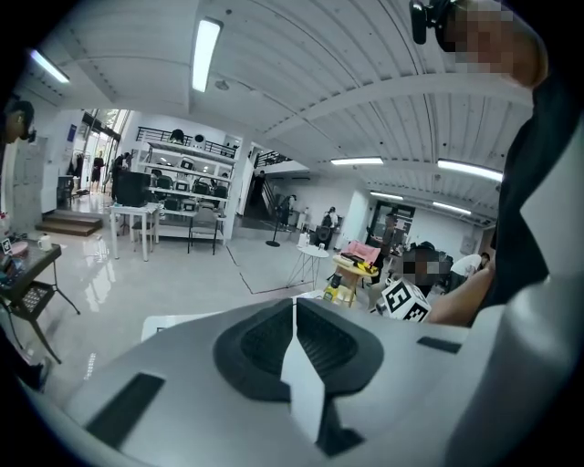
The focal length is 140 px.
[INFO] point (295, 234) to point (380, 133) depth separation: 2.69 metres
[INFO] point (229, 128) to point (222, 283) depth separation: 0.86 metres
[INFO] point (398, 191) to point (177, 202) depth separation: 1.76 metres
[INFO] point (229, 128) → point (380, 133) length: 3.12 metres
